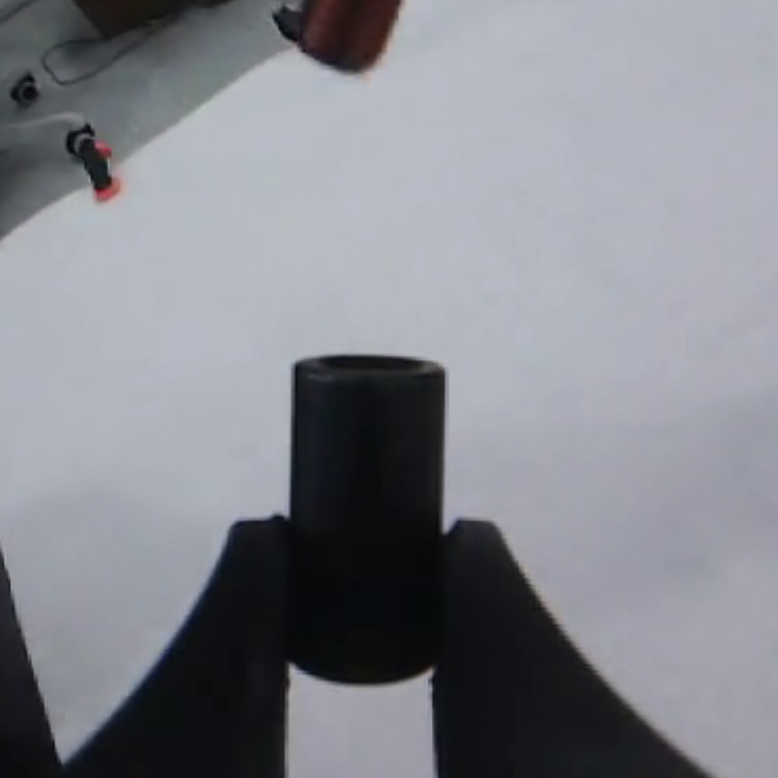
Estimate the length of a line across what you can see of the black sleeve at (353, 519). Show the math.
Actual size ≈ 1.6 cm
Edges: (290, 518), (441, 521)
Size in the image = √((441 - 290)² + (521 - 518)²) = 151 px
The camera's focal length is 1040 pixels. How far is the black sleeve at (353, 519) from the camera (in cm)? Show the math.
Distance from the camera = focal length × actual size / size in the image = 1040 × 1.6 / 151 = 11.0 cm
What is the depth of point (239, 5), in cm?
253.3
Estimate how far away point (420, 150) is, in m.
0.590
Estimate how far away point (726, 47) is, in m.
0.543
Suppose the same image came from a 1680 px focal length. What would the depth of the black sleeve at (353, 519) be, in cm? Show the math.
Distance from the camera = focal length × actual size / size in the image = 1680 × 1.6 / 151 = 17.8 cm
